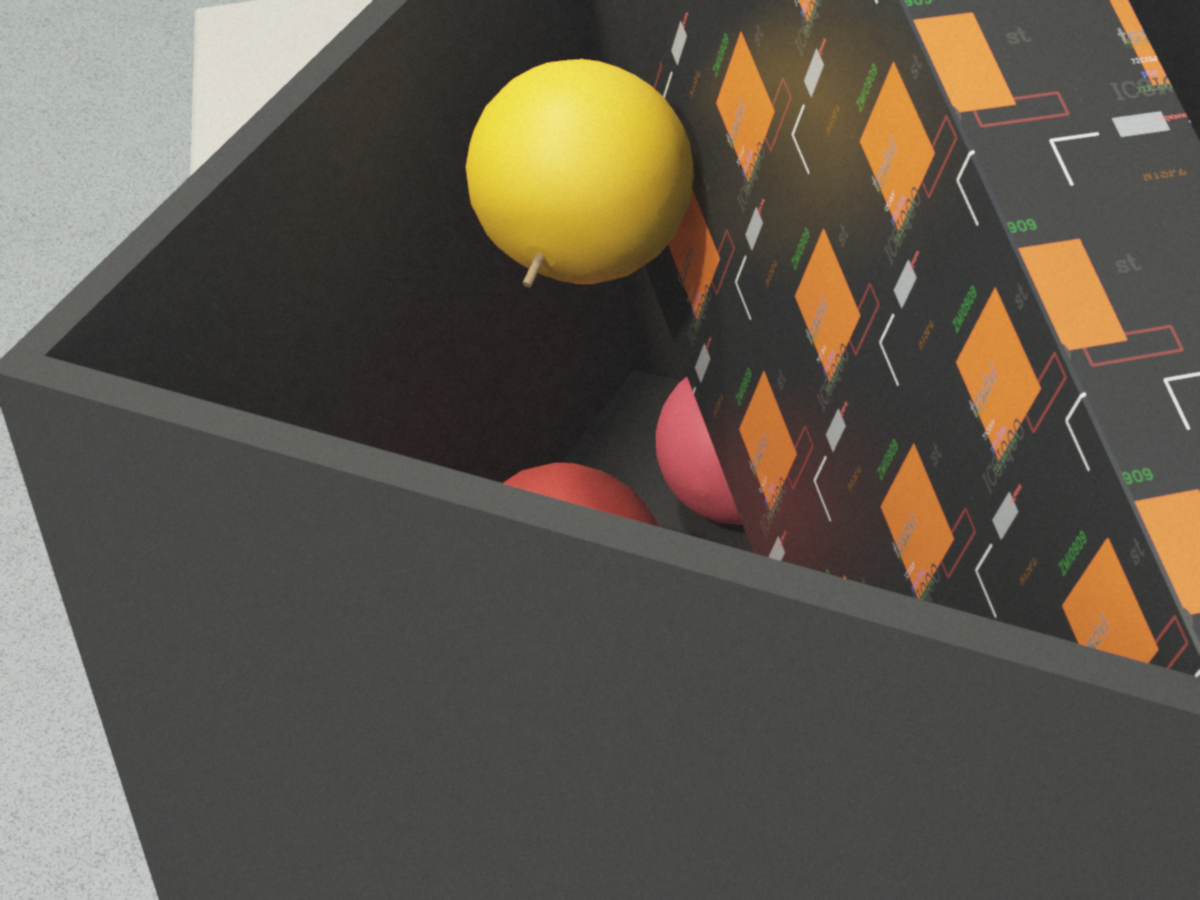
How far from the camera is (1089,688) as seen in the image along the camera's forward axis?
22.42 inches

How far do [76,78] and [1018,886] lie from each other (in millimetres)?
2321

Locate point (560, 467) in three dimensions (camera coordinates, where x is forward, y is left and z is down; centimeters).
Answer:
(86.2, 1.2, 0.6)

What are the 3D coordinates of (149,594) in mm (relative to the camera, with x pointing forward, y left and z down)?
(721, 119, 38)

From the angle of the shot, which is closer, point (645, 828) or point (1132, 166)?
point (1132, 166)

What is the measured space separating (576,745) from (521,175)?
6.95 inches

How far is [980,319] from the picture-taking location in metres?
0.635

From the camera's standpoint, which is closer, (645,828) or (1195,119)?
(645,828)

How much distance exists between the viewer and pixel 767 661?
615 mm

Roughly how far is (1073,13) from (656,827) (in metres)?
0.223

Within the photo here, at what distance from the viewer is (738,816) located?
2.154 feet

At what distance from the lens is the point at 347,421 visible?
2.743 feet

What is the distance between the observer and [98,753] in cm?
205.8

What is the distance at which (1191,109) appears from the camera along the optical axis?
2.696 feet

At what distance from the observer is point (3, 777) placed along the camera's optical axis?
6.722ft

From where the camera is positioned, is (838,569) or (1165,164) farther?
(838,569)

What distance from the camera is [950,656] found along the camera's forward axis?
584 mm

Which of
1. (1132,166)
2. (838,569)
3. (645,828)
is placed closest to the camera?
(1132,166)

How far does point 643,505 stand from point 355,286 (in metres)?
0.118

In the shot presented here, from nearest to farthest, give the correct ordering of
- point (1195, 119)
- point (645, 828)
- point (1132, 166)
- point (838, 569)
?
point (1132, 166), point (645, 828), point (838, 569), point (1195, 119)

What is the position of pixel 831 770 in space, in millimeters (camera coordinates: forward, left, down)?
(628, -53, 74)

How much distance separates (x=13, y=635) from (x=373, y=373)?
1.393 metres

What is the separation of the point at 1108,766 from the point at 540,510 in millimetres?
141
